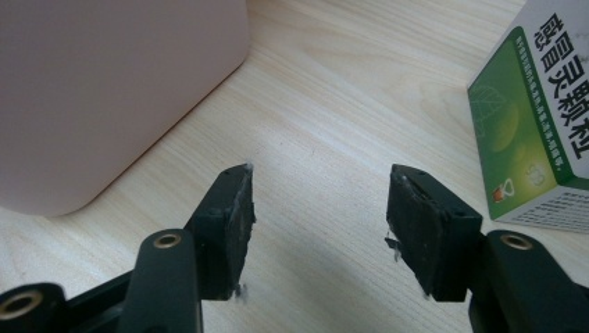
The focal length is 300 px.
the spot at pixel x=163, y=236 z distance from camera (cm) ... 7
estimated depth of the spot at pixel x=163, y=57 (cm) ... 13
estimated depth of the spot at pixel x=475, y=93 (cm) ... 17
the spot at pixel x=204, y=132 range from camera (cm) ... 16
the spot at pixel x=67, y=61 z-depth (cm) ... 10
